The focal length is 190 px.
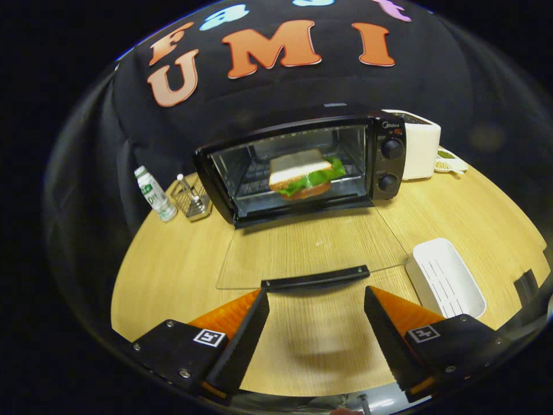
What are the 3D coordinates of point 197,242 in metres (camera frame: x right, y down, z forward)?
(-0.171, 0.082, 0.375)

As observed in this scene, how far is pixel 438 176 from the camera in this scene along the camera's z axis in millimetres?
349

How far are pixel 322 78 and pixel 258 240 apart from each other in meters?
0.654

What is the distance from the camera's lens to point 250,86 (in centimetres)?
56.2

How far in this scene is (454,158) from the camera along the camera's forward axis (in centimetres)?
37.5

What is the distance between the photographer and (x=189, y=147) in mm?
763

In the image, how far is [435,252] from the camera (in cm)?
17.7

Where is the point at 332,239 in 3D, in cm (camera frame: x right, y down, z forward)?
(9.1, 6.1, 29.7)

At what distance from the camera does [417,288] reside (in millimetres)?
177

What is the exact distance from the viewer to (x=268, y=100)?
1.967 feet

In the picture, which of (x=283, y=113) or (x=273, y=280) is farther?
(x=283, y=113)

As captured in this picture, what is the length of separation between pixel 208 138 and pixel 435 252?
2.798 ft

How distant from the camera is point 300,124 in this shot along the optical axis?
23.4 cm

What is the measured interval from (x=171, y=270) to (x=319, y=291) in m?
0.295

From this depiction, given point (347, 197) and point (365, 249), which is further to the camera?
point (347, 197)

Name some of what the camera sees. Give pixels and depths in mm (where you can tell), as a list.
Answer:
- white rectangular tray (445, 276): 151 mm
- small bottle (154, 193): 421 mm
- door handle (315, 278): 205 mm
- wire holder (192, 199)
- black cloth booth wall (445, 75)
- sandwich (306, 173): 252 mm

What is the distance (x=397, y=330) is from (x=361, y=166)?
0.294m

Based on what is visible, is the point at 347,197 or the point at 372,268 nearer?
the point at 372,268
